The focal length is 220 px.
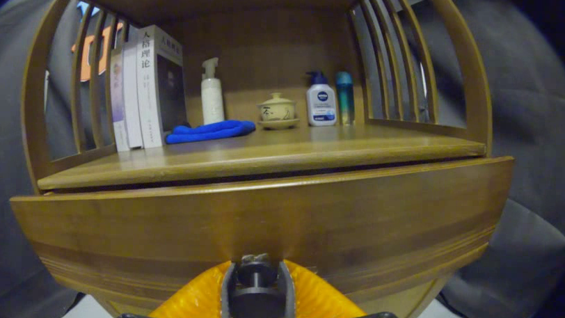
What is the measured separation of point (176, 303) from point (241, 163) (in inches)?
4.11

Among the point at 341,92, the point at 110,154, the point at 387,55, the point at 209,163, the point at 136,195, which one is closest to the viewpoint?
the point at 136,195

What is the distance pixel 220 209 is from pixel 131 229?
70 millimetres

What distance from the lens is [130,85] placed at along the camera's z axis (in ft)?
0.987

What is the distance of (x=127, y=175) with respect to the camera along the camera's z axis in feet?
0.452

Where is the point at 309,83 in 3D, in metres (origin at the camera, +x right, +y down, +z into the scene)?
(0.063, -0.195, 0.480)

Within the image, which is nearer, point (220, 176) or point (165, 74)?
point (220, 176)

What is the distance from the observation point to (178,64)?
41.6 centimetres

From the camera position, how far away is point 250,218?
0.419ft

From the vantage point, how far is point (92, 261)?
0.401 ft

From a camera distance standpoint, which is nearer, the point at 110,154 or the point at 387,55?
the point at 110,154

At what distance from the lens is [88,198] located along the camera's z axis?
0.114 m

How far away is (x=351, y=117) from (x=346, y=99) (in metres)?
0.051

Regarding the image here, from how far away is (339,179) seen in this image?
130 millimetres

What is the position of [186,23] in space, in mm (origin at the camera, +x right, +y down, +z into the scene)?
(-223, -398, 418)

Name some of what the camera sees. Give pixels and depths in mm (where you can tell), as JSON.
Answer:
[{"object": "white pump bottle", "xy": [211, 92], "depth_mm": 431}, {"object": "wooden countertop", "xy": [262, 155]}, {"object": "slim blue bottle", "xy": [344, 96], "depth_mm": 476}, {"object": "folded blue cloth", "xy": [210, 131], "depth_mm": 351}, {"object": "saucer", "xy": [279, 125], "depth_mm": 422}]

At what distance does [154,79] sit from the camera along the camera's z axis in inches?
12.14

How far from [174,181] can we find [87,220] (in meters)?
0.086
